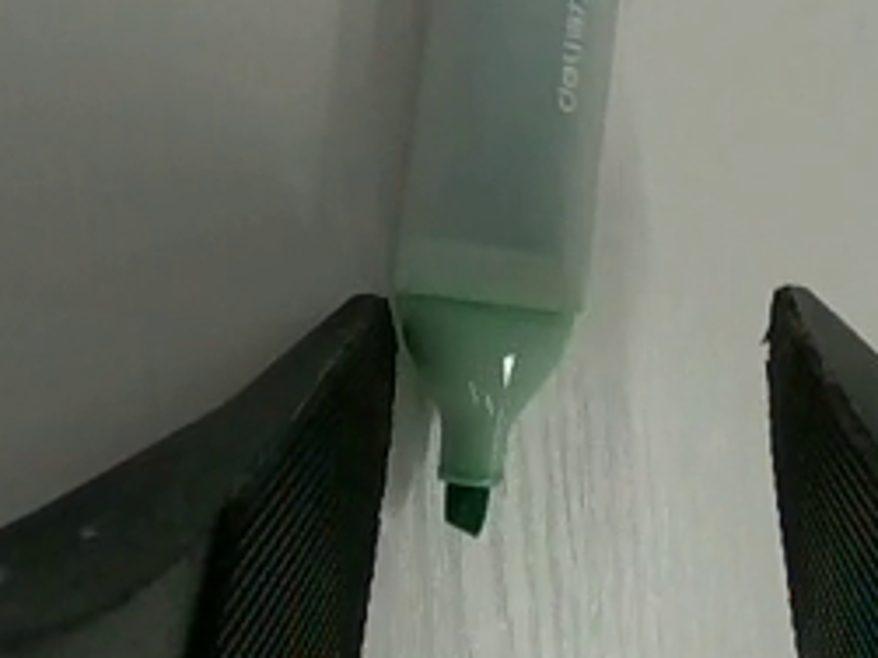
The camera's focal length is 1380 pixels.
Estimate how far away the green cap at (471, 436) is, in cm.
15.6
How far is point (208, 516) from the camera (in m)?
0.087
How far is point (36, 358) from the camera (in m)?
0.127
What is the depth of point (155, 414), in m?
0.135
